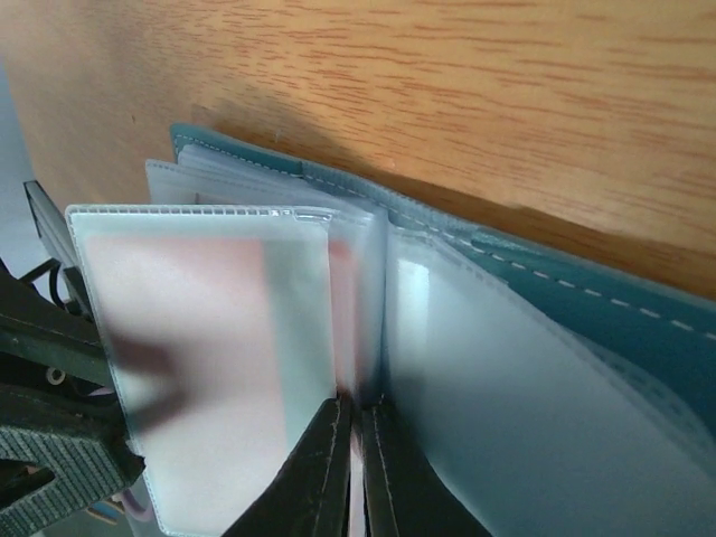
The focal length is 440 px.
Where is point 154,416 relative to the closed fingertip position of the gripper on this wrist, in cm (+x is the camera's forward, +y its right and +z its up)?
(0.8, -4.8, -0.2)

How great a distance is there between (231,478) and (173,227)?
0.068 meters

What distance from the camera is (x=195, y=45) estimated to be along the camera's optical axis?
11.5 cm

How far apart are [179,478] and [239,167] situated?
8.0cm

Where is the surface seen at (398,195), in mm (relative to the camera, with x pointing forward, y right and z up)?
(74, 7, 12)

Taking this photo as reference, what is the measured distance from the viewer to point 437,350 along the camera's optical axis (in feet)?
0.245

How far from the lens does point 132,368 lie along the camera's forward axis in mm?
98

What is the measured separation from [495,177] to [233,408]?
0.075 metres

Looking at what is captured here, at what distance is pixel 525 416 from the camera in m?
0.064

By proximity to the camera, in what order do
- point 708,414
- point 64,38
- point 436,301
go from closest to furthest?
point 708,414 → point 436,301 → point 64,38

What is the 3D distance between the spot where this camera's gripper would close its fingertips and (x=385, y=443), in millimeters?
24

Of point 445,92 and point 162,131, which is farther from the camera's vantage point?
point 162,131

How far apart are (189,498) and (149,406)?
0.032 m

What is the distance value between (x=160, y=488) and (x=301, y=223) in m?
0.088

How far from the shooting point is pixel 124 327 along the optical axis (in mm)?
93

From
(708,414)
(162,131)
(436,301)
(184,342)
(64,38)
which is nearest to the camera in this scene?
(708,414)

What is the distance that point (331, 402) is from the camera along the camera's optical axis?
0.287 ft

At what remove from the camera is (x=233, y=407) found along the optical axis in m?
0.099

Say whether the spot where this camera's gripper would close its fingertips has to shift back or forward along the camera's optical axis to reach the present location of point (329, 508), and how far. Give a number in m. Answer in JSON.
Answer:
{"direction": "back", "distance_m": 0.036}

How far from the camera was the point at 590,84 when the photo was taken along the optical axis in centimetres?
4.9

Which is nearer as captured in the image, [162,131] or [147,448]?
[147,448]

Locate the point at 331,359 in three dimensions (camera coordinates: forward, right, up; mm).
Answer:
(87, -5, -19)

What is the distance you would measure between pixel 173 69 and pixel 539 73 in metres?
0.113

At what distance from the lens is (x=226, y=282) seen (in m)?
0.084

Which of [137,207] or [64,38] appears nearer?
[137,207]

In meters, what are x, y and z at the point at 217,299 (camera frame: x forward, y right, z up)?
(0.086, -0.027, -0.007)

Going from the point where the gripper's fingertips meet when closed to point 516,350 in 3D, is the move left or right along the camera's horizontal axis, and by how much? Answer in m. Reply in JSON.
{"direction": "right", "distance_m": 0.022}
